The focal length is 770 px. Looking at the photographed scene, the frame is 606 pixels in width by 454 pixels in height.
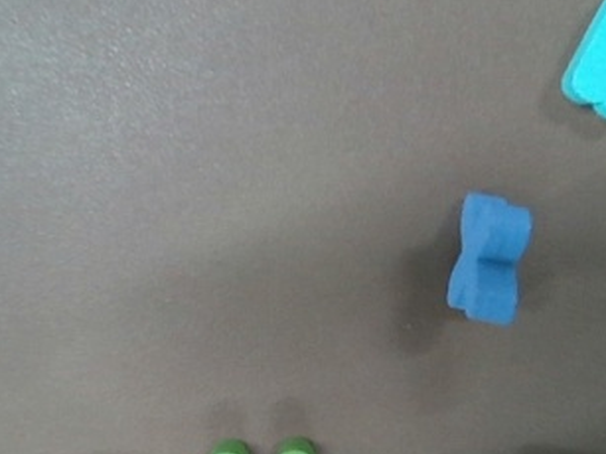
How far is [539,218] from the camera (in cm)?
16.4

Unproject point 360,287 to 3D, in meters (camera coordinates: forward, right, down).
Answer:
(0.166, 0.012, 0.013)

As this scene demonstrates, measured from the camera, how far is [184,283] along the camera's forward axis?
166 millimetres

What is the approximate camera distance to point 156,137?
0.163m

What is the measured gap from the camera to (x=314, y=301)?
16.6 centimetres

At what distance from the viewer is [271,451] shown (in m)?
0.169

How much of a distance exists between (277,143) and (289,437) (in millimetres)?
64

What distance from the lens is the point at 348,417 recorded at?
0.553ft

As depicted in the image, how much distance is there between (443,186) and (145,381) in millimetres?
78

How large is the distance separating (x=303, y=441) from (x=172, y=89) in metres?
0.081

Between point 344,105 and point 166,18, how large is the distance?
4.2 cm

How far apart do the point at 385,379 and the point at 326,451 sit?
0.021 meters

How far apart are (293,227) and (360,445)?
0.165ft

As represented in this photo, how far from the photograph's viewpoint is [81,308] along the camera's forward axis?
0.167 metres

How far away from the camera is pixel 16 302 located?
0.546ft

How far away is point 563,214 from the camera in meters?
0.164

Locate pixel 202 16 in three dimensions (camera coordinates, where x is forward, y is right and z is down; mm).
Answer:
(161, -21, -44)

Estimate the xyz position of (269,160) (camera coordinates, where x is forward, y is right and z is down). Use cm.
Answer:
(16.3, -0.7, -1.4)
